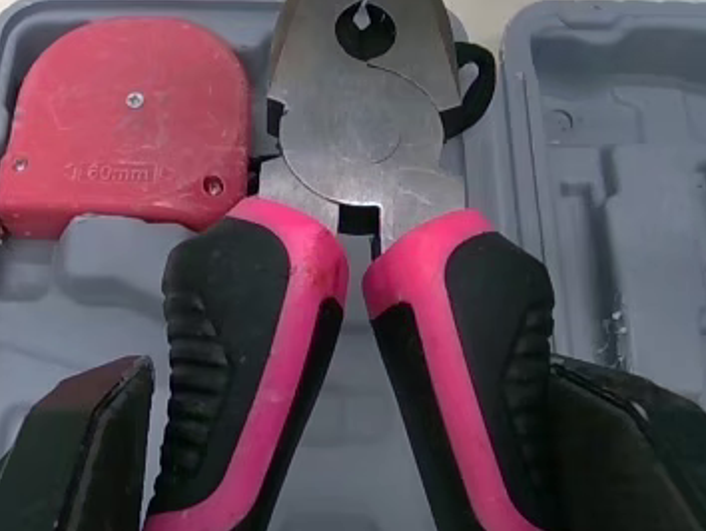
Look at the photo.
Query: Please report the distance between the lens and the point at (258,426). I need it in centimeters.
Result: Approximately 7.9 centimeters
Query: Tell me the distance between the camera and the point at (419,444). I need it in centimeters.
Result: Approximately 8.5 centimeters
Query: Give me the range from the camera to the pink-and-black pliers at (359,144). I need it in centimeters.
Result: Approximately 11.2 centimeters
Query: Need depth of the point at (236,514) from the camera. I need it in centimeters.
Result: Approximately 7.8 centimeters
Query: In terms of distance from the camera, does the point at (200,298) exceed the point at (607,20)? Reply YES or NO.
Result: NO
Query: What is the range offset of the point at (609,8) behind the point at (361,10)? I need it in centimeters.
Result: Approximately 8.0 centimeters
